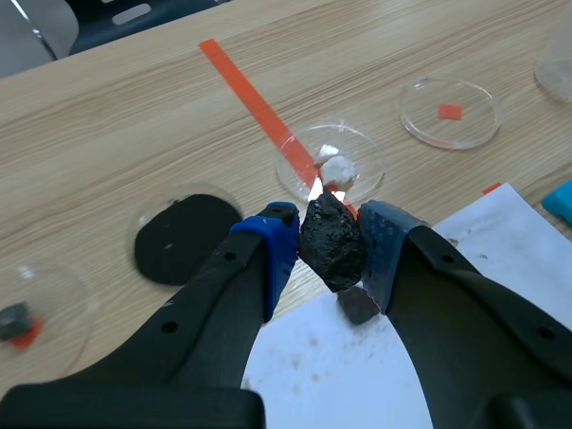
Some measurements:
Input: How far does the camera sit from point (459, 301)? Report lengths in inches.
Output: It's 3.4 inches away.
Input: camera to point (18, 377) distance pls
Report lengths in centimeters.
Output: Around 23.2 centimeters.
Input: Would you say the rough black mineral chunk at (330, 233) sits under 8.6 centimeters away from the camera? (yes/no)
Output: No
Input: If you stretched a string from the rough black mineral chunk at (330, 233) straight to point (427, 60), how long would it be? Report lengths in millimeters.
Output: roughly 338 millimeters
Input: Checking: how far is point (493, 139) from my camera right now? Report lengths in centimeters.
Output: Estimated at 32.2 centimeters.
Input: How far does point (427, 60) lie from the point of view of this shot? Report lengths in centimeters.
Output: Somewhere near 38.8 centimeters.
